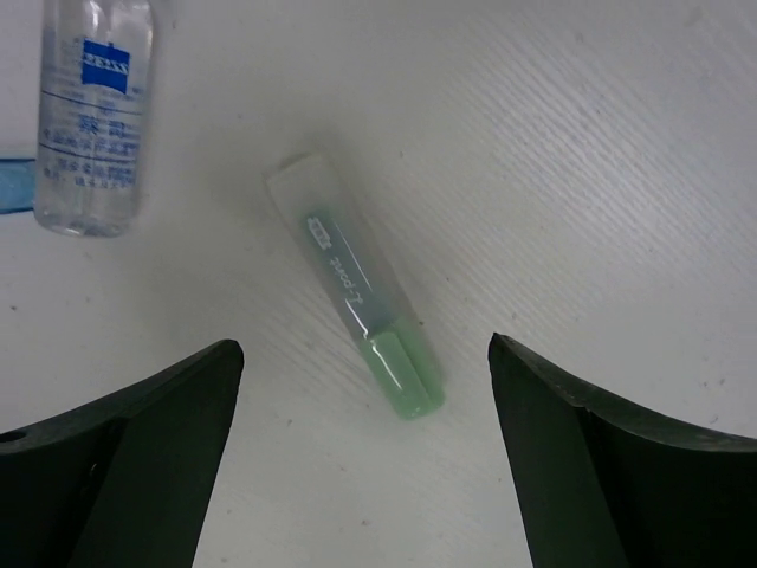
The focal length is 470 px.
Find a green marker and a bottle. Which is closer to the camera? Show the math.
Green marker: pixel (358, 281), depth: about 18.3 cm
Bottle: pixel (96, 40), depth: about 14.9 cm
Comparison: 14.9 < 18.3
Closer to the camera: bottle
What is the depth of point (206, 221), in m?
0.191
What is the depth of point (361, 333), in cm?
18.8
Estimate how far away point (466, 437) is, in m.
0.214
